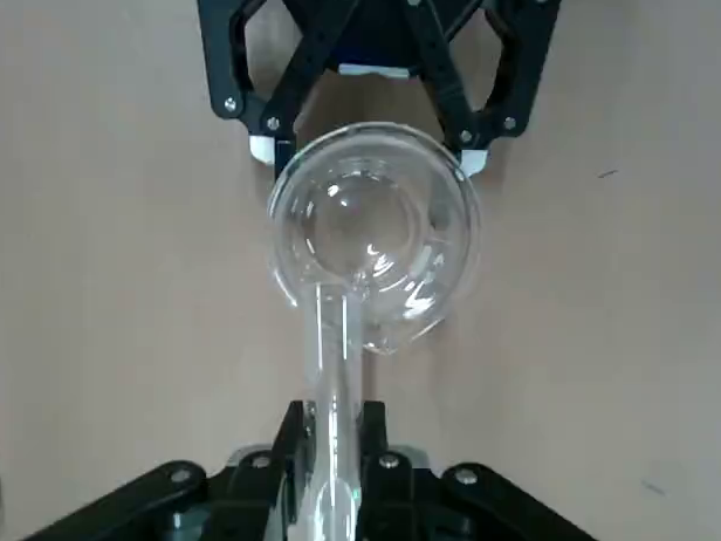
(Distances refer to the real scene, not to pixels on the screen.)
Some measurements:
Question: Find the distance between the spot at [103, 134] and the spot at [574, 290].
Answer: Roughly 27.9 centimeters in a straight line.

Question: Would you say the spot at [472, 203] or the spot at [103, 134] is farther from the camera?
Answer: The spot at [103, 134] lies farther out.

Question: Does the camera see the spot at [712, 73] from a shorter distance than the spot at [454, 245]?
Answer: No.

Question: Camera distance of the spot at [574, 290]?
Answer: Somewhere near 26.9 centimeters.

Question: Tell me the distance between the camera and the spot at [256, 525].
Answer: Around 8.2 centimeters.

